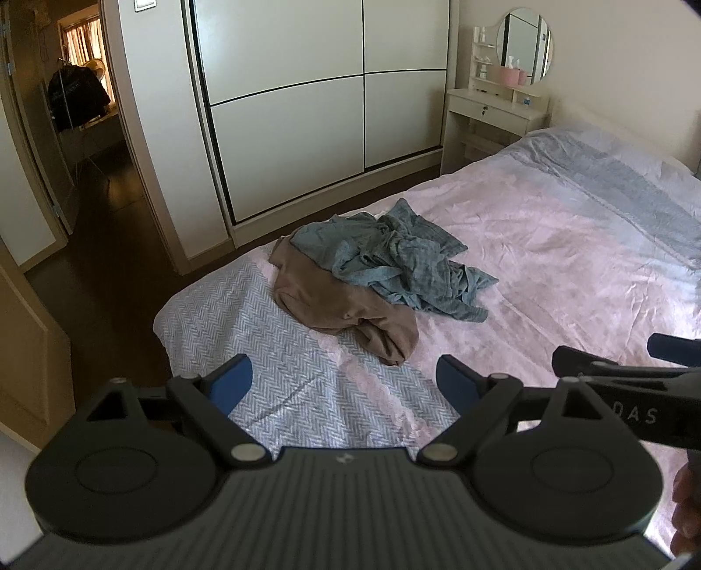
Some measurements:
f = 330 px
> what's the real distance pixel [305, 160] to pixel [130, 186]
1869 millimeters
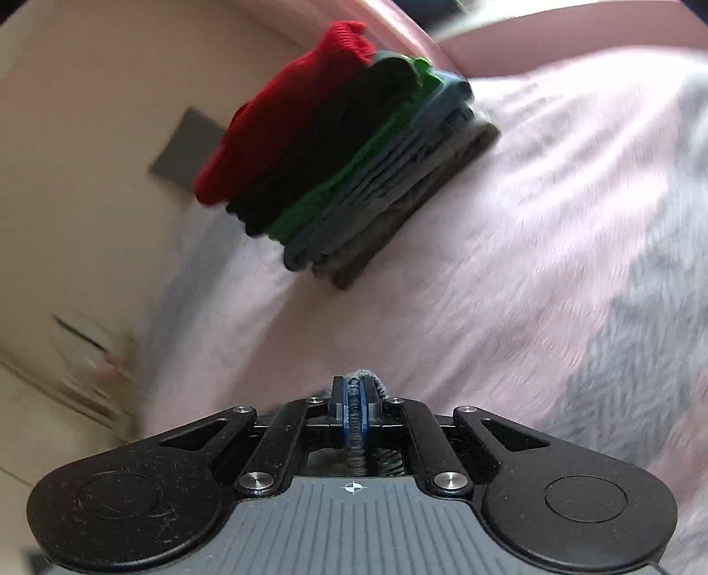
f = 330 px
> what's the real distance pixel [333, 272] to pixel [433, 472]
376 millimeters
